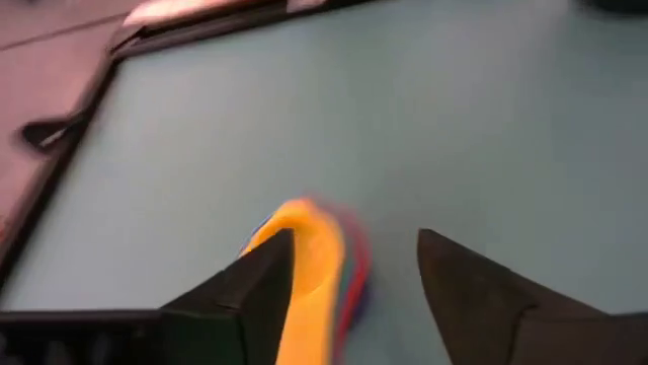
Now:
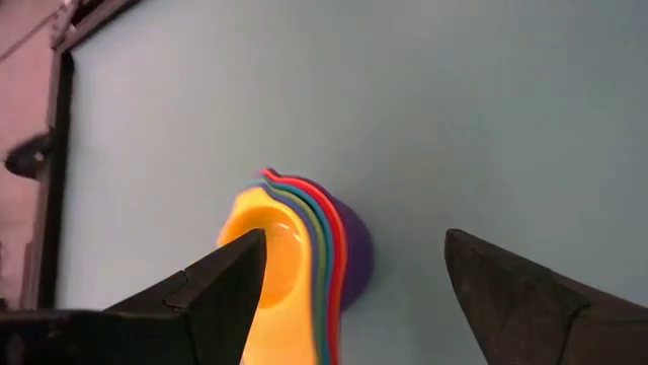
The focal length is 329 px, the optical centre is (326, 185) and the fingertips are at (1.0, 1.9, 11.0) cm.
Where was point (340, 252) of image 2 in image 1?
[363, 266]
